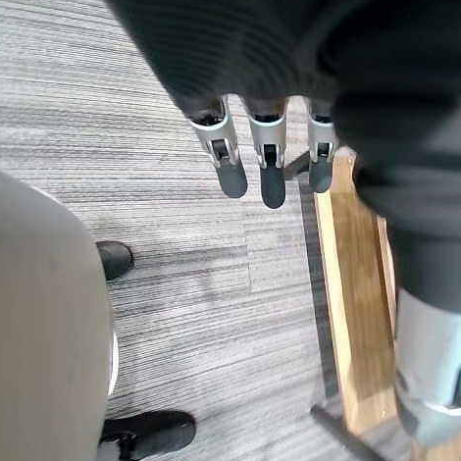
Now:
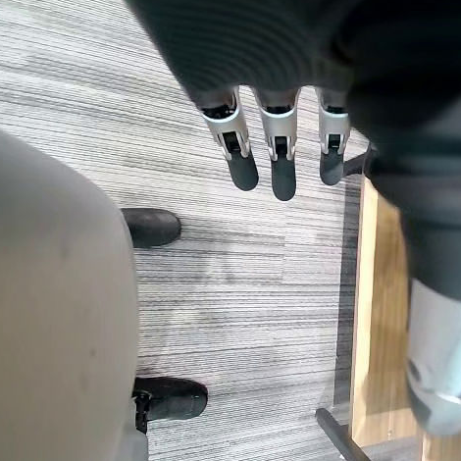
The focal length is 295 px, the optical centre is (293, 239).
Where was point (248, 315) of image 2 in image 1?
[222, 331]
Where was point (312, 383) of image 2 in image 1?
[301, 383]
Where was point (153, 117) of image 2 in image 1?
[81, 147]
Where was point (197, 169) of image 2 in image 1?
[141, 193]
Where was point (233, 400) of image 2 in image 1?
[224, 419]
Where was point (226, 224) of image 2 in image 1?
[181, 244]
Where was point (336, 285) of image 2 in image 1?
[307, 283]
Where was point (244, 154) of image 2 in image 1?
moved
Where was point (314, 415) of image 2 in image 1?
[309, 414]
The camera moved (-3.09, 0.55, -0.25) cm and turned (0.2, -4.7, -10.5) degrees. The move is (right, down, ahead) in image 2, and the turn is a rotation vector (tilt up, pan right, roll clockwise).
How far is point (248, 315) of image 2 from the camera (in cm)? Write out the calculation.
Match in image 1: (222, 331)
Lens distortion: small
Without the rotation = (222, 331) rotated by (-0.2, 4.7, 10.5) degrees = (232, 318)
Disparity in x = 232 − 248 = -16 px
Pixels from centre = 232 − 293 = -61 px
Depth = (focal length × move right − pixels from centre × move ahead) / disparity = (295 × (-3.09) − (-61) × (-0.25)) / (-16) = (-911.55 − 15.25) / (-16) = -926.8 / (-16) = 57.9 cm
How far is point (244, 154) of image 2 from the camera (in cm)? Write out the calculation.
Match in image 1: it moved, so can't triangulate
Depth ≈ 15.4 cm
